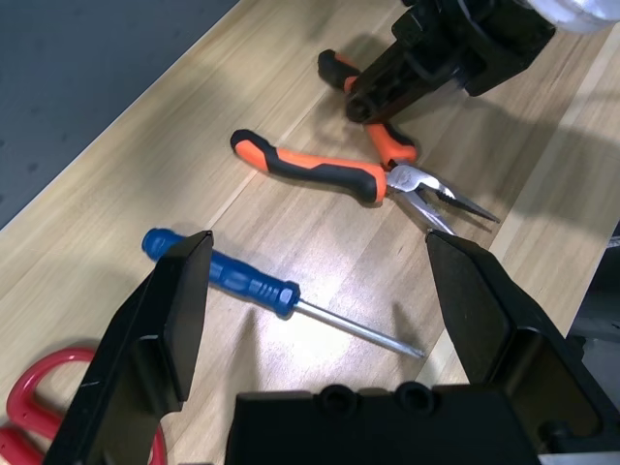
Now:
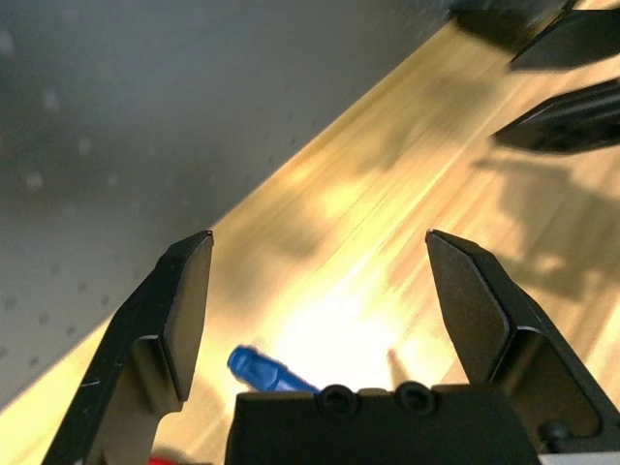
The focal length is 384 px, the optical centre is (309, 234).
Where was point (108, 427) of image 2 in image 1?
on the gripper
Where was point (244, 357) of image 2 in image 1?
[160, 238]
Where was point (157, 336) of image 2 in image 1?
on the gripper
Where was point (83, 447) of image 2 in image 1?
on the gripper
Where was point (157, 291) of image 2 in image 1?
on the gripper
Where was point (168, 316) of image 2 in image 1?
on the gripper
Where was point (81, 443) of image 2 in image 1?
on the gripper
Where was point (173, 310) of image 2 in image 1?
on the gripper
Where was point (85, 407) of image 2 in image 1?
on the gripper
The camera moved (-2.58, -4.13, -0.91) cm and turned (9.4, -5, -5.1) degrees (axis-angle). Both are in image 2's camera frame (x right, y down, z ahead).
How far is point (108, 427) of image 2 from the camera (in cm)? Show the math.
In image 1: it moves with the camera, so can't triangulate
Depth ≈ 6.3 cm
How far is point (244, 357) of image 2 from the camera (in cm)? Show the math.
In image 1: (160, 238)
Lens distortion: small
Without the rotation = (160, 238) rotated by (-9.4, 5, 5.1) degrees = (193, 289)
Disparity in y = 289 - 357 = -68 px
Pixels from centre = 289 - 234 = 55 px
Depth = (focal length × move down - pixels from centre × move ahead) / disparity = (384 × (-4.13) - 55 × (-0.91)) / (-68) = (-1585.92 - (-50.05)) / (-68) = -1535.87 / (-68) = 22.6 cm
